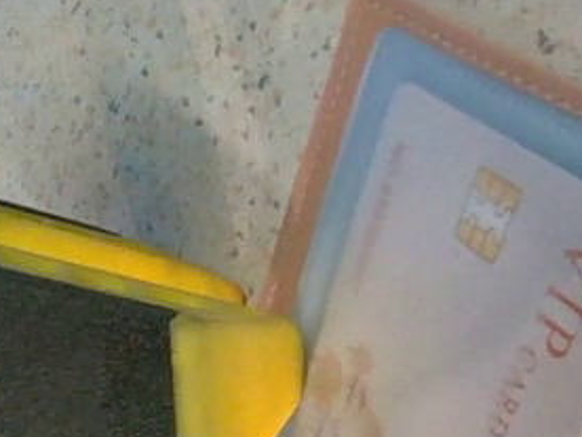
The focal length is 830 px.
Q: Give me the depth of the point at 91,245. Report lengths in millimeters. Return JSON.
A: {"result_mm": 170}
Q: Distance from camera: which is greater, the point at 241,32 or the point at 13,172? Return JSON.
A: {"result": "point at 13,172"}
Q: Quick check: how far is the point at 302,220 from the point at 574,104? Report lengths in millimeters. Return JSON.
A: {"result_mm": 64}
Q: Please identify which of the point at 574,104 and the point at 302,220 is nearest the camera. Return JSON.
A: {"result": "point at 574,104"}
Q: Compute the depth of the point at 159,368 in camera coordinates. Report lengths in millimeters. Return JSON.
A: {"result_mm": 120}
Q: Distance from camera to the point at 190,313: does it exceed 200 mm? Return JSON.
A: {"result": false}
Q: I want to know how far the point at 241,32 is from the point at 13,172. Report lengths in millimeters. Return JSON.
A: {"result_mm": 133}
